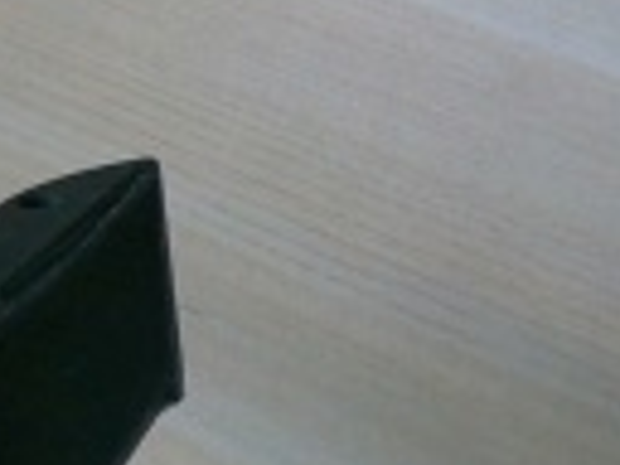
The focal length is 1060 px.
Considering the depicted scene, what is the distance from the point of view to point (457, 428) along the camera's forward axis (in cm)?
16.4

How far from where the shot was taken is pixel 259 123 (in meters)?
0.19

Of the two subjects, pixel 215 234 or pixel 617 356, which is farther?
pixel 215 234

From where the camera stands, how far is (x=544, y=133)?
6.79 inches

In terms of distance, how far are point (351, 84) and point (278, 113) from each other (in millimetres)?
14

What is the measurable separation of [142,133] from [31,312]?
0.12 m

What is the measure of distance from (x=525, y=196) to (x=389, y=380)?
3.6 centimetres

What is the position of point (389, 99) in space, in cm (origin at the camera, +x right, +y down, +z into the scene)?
(1.4, -2.3, 18.5)

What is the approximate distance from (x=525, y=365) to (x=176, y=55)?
8.7 centimetres

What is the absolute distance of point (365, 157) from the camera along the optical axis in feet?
0.60

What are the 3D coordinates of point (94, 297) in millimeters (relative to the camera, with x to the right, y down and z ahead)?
(-15, 4, 83)

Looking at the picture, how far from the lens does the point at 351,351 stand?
0.569 feet

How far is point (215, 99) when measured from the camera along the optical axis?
196 mm

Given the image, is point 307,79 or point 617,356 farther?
point 307,79

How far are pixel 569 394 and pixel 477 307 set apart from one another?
20 mm

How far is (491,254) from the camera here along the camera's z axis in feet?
0.56

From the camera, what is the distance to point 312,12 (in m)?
0.20

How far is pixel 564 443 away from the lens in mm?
157

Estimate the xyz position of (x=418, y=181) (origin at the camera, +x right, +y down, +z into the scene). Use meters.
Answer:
(0.018, -0.009, 0.178)
